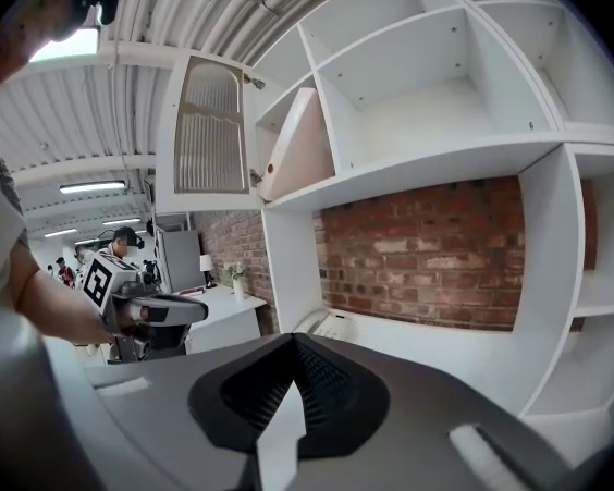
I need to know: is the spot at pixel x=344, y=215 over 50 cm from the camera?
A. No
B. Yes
B.
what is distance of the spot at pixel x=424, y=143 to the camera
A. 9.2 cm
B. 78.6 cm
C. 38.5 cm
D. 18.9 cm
C.
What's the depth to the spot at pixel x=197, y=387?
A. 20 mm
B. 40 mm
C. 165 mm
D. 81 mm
B.
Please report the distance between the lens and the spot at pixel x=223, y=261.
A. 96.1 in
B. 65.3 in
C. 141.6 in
B.
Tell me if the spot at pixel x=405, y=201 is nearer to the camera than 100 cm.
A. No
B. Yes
B.
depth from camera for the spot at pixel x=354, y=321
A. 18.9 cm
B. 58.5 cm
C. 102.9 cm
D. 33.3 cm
B.
